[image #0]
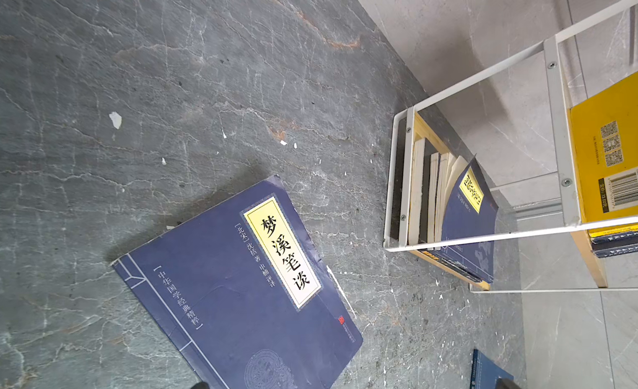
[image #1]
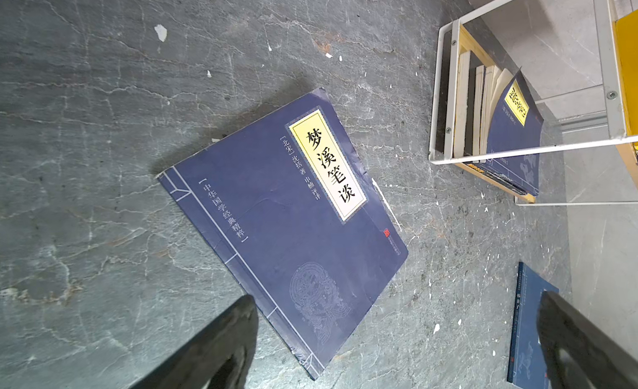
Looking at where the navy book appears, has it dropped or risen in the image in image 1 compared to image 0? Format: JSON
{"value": "risen"}

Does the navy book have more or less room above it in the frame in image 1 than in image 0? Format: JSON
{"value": "less"}

